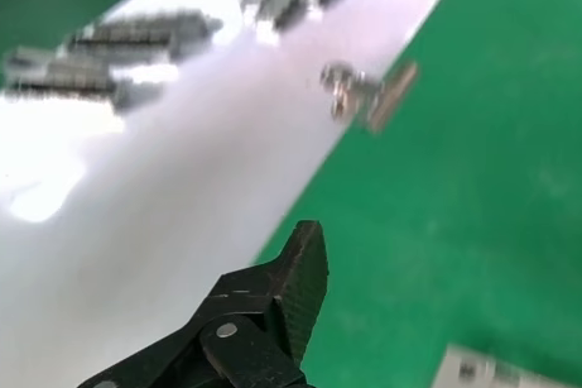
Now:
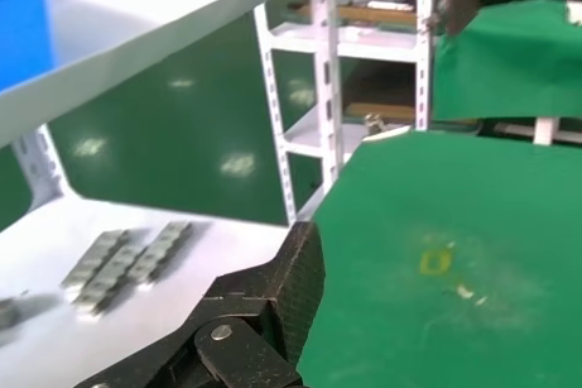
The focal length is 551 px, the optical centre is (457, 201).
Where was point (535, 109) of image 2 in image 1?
out of view
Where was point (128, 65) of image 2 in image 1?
out of view
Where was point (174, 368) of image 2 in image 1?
on the gripper
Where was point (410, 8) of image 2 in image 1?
out of view
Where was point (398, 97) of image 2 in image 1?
out of view
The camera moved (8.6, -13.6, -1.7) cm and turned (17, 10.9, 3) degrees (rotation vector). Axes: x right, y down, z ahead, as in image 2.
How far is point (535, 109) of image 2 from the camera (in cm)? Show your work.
In image 1: out of view, so can't triangulate
Estimated depth ≈ 157.5 cm
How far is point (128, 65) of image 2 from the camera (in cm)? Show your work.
In image 1: out of view, so can't triangulate
Estimated depth ≈ 37.4 cm
